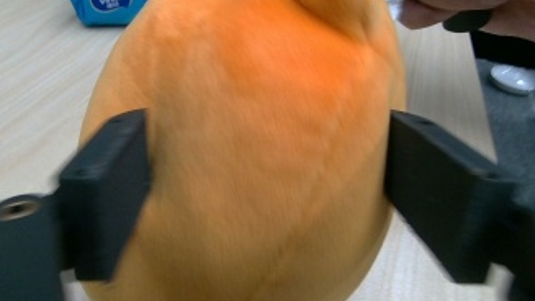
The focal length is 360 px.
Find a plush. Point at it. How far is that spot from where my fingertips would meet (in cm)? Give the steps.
Where the fingertips would meet: pixel (264, 133), depth ≈ 11.4 cm
Plush: pixel (256, 61), depth ≈ 8.0 cm
Ahead = object depth - fingertip depth = 8.0 - 11.4 = -3.4 cm
Right of the fingertips ≈ -0.5 cm
Down from the fingertips ≈ -1.8 cm
Straight-line distance = √(ahead² + right² + down²) = √((-3.4)² + (-0.5)² + (-1.8)²) = 3.9 cm
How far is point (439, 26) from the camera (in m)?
0.35
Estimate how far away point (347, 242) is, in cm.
8.2
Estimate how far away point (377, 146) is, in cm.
8.4
